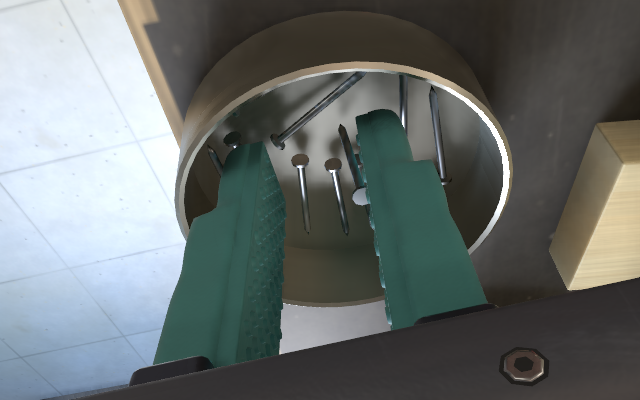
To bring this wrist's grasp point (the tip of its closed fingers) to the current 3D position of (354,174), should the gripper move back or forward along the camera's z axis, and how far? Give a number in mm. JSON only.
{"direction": "back", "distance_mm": 19}

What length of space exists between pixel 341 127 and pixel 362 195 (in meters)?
0.028

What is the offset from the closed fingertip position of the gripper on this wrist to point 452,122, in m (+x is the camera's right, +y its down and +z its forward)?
(0.036, -0.011, 0.005)

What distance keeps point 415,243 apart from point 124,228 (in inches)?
59.95

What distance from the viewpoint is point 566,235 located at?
0.188 meters

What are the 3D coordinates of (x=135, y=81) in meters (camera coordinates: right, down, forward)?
(-0.387, -0.249, 1.222)

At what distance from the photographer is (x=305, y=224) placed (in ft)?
0.576

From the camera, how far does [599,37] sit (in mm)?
146

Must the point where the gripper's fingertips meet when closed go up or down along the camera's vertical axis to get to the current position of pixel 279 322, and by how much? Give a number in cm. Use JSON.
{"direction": "down", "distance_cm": 3.5}

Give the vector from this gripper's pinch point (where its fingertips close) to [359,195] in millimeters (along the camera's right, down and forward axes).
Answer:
(9, 9, -24)

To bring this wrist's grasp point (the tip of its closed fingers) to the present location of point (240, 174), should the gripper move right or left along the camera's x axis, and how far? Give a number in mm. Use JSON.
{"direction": "left", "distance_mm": 18}

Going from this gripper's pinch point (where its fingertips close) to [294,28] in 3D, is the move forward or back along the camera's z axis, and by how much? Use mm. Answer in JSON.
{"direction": "back", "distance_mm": 22}

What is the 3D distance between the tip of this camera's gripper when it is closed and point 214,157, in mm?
28

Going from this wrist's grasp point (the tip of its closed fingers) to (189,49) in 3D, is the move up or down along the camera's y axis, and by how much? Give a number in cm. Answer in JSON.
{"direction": "up", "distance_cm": 2.5}

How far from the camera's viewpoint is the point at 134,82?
1.224 meters

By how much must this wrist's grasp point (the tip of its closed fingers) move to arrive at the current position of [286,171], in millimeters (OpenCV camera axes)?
(-9, 2, 12)

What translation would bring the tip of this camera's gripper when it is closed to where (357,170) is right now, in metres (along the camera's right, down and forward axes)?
(0.009, 0.004, -0.018)

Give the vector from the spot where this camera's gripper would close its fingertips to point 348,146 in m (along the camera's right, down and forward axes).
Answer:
(0.007, -0.003, -0.010)

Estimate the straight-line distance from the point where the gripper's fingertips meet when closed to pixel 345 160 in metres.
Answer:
0.013
